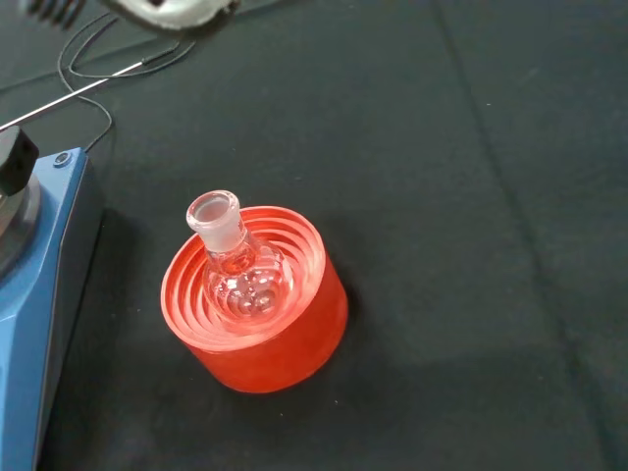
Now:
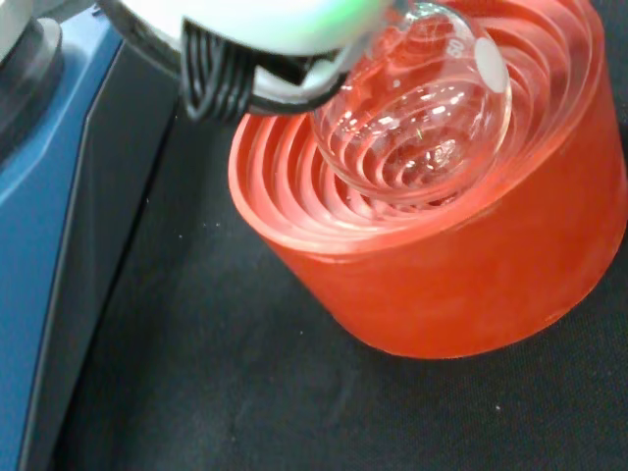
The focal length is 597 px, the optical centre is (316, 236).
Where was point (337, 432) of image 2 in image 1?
[209, 429]
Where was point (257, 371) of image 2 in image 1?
[167, 399]
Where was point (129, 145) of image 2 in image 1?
[79, 255]
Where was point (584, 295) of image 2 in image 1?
[321, 364]
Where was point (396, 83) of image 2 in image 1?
[244, 269]
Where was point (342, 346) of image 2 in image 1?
[213, 386]
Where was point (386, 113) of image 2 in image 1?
[239, 281]
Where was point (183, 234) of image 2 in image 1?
[116, 315]
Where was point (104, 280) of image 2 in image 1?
[66, 344]
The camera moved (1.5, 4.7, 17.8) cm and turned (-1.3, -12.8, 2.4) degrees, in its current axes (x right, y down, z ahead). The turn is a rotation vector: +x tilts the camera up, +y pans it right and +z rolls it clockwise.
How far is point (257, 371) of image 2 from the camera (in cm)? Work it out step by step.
In image 1: (167, 399)
Lens distortion: small
With the camera's turn undone = (167, 399) rotated by (1.3, 12.8, -2.4) degrees = (310, 383)
Shift in x = 310 - 257 = 53 px
Pixels from centre = 310 - 316 = -6 px
Depth = (focal length * move right - pixels from centre * move ahead) / shift = (597 * 1.5 - (-6) * 17.8) / 53 = (895.5 - (-106.8)) / 53 = 1002.3 / 53 = 18.9 cm
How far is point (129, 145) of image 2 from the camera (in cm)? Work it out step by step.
In image 1: (79, 255)
Lens distortion: small
With the camera's turn undone = (79, 255) rotated by (1.3, 12.8, -2.4) degrees = (224, 247)
Shift in y = 247 - 145 = 102 px
Pixels from centre = 247 - 236 = 11 px
Depth = (focal length * move down - pixels from centre * move ahead) / shift = (597 * 4.7 - 11 * 17.8) / 102 = (2805.9 - 195.8) / 102 = 2610.1 / 102 = 25.6 cm
